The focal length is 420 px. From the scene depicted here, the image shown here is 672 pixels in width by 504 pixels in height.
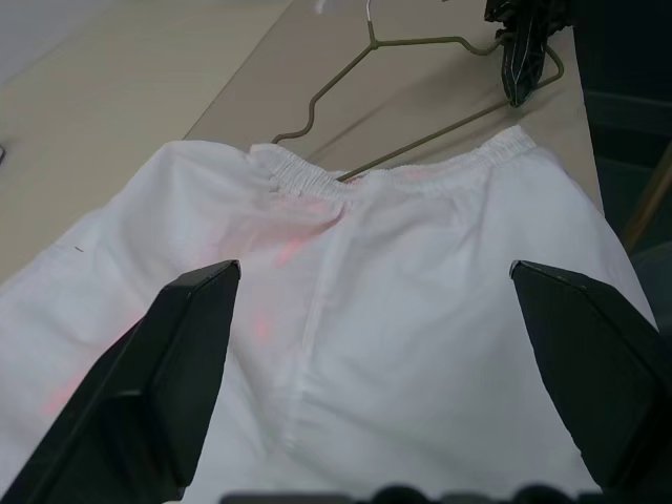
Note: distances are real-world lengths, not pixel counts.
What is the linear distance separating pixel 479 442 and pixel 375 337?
75 millimetres

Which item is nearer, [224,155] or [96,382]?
[96,382]

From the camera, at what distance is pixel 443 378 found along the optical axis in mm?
214

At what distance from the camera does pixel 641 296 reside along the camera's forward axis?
220mm

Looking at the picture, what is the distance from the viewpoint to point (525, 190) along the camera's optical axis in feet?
0.875

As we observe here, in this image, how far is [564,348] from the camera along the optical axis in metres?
0.082

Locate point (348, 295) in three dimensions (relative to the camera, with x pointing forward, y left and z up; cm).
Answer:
(25.5, -1.0, -2.5)

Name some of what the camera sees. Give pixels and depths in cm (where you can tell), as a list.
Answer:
- hanger (420, 53)
- shorts (347, 305): 25.1 cm

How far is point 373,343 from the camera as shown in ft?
0.767

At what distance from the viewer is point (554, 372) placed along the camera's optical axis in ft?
0.279

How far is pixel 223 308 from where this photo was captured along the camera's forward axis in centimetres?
9.2

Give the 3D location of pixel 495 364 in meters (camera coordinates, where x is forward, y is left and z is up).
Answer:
(0.213, -0.085, -0.057)

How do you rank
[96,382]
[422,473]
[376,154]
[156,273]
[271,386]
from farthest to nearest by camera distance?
1. [376,154]
2. [156,273]
3. [271,386]
4. [422,473]
5. [96,382]

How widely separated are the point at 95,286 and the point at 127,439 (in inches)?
10.00

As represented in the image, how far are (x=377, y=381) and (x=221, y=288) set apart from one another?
0.492 ft

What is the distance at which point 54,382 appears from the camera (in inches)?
9.59

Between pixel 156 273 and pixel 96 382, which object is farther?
pixel 156 273

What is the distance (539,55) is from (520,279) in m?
0.309
